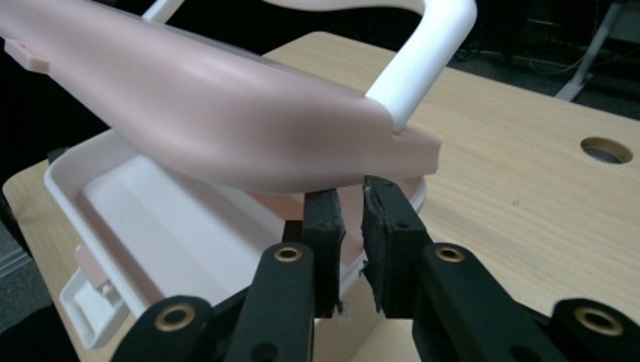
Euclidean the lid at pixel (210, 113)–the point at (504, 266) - 29 centimeters.
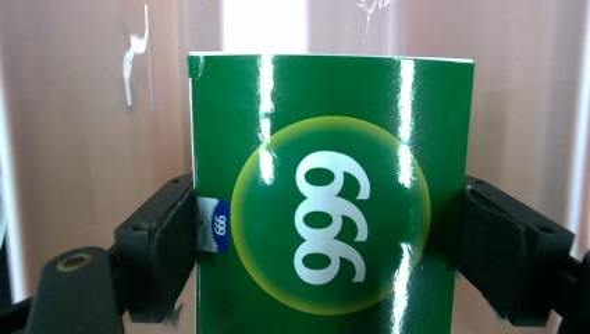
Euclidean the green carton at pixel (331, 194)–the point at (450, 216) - 3 centimeters.
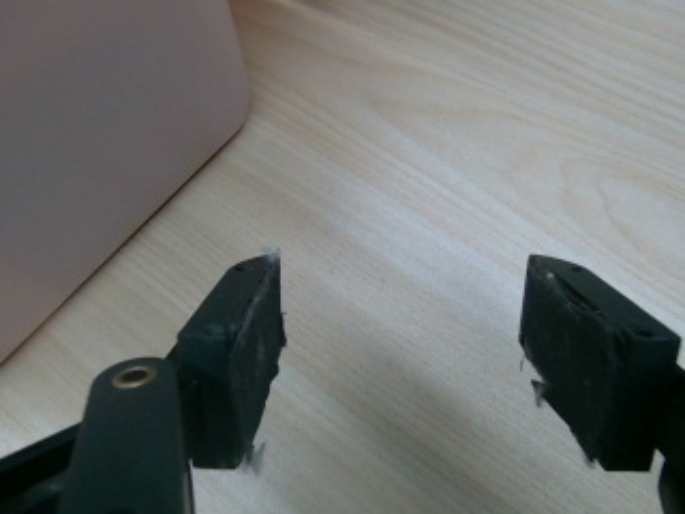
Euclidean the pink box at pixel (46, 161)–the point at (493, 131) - 14 centimeters.
